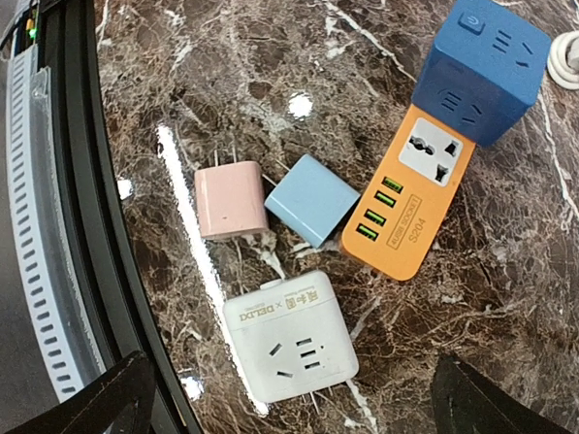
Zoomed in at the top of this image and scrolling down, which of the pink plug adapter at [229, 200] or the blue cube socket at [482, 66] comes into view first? the blue cube socket
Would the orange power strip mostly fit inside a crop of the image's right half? yes
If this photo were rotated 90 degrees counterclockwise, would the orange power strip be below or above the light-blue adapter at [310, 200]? above
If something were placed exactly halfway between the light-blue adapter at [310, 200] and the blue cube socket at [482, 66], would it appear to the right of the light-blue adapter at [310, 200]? yes
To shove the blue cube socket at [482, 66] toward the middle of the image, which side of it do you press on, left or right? right
